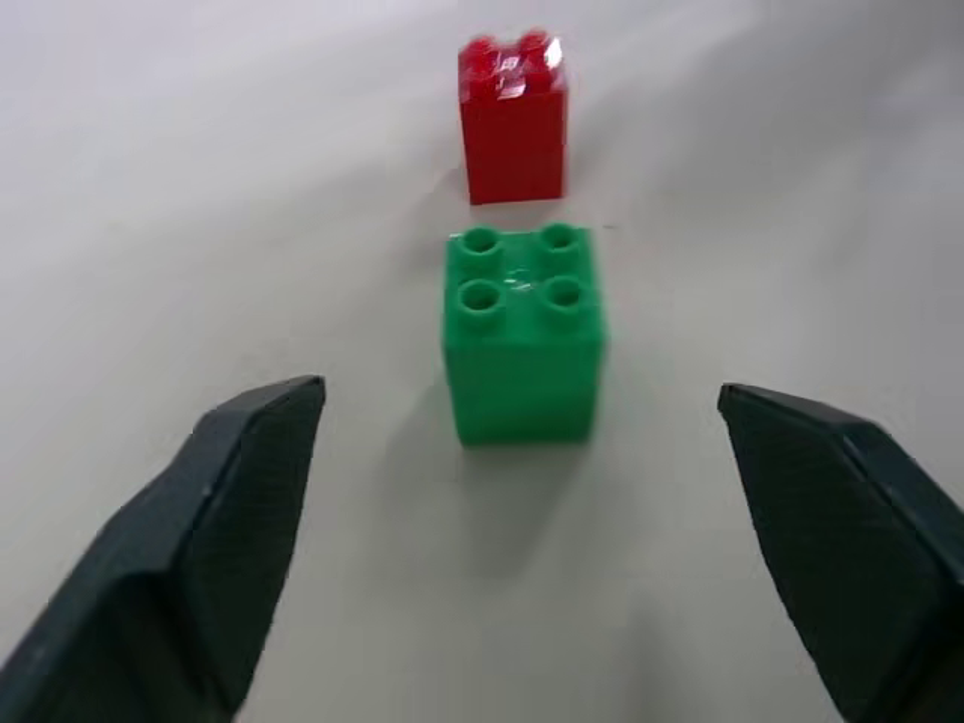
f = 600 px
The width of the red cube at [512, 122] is 0.033 m.
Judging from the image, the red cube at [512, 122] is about 0.051 m long.
